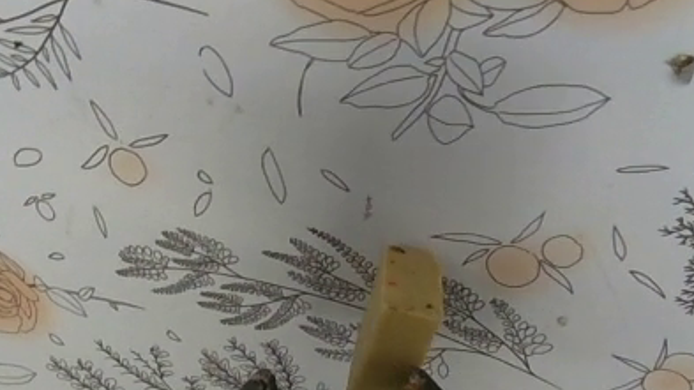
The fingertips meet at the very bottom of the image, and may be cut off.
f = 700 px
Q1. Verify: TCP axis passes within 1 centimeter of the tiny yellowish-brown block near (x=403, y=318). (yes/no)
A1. No

